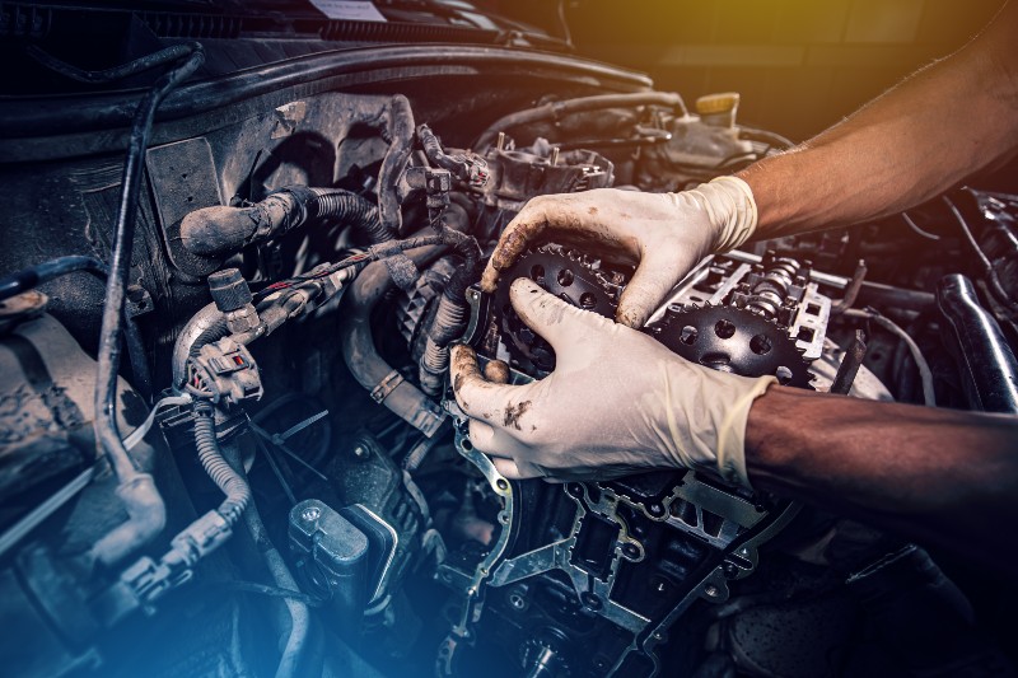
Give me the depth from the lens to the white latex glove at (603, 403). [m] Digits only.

0.392

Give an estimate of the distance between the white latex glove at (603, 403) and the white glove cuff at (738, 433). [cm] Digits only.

8.5

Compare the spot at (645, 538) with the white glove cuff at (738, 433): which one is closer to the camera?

white glove cuff at (738, 433)

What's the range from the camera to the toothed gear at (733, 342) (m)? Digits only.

0.402

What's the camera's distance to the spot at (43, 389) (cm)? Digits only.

32.5

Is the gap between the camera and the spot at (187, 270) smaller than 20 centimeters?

no

